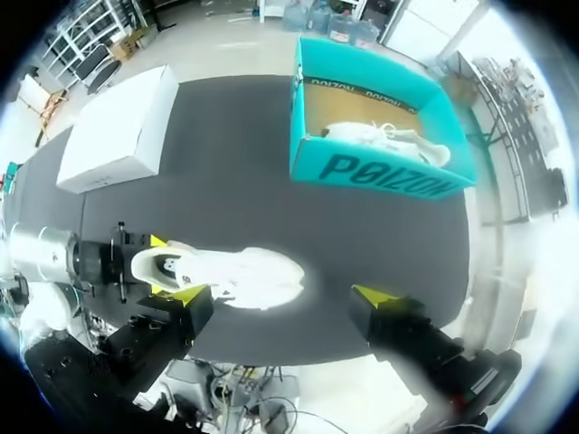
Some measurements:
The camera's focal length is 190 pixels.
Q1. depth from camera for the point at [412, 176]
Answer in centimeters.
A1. 28.2 centimeters, roughly.

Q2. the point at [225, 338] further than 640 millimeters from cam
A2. No

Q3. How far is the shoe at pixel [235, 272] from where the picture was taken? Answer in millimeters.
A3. Roughly 260 millimeters from the viewpoint.

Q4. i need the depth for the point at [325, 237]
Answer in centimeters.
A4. Roughly 36.4 centimeters.

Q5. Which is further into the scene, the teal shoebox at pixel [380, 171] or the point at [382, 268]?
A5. Farther: the point at [382, 268]

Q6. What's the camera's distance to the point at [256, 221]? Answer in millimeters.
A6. Roughly 359 millimeters.

